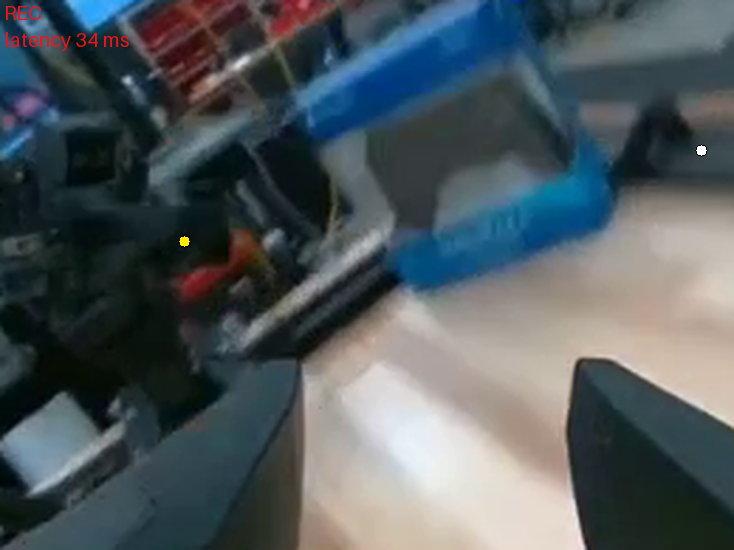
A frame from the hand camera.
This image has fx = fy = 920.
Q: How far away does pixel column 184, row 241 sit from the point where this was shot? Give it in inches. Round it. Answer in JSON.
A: {"value_in": 23}
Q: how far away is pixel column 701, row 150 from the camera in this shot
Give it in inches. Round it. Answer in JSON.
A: {"value_in": 26}
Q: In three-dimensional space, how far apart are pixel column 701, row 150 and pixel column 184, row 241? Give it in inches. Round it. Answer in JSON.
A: {"value_in": 15}
